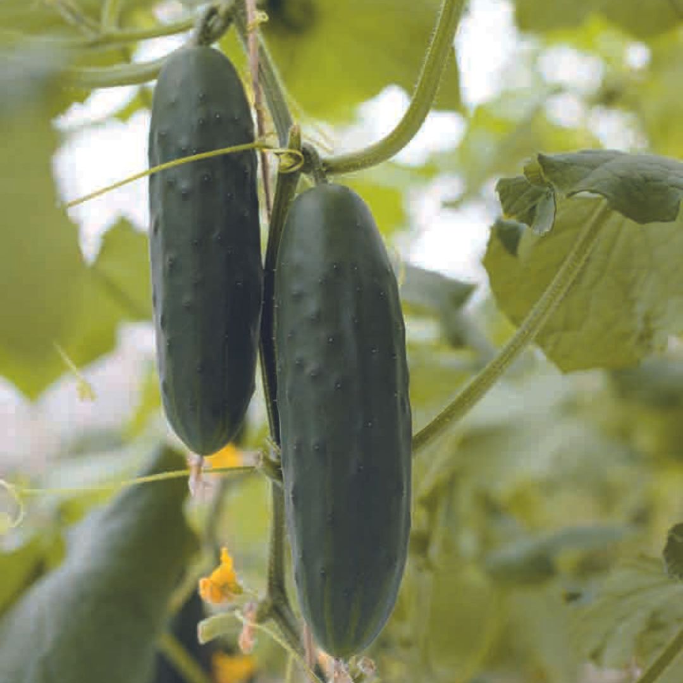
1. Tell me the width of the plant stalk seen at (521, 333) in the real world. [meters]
0.007 m
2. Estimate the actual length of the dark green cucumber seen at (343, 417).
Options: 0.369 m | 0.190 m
0.190 m
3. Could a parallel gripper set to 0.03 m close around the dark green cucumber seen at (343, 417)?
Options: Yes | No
No
